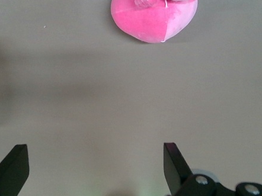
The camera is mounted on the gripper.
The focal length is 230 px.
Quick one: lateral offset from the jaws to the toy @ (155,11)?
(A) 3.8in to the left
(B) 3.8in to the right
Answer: (B)
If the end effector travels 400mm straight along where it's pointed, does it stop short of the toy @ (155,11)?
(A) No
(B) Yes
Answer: (A)
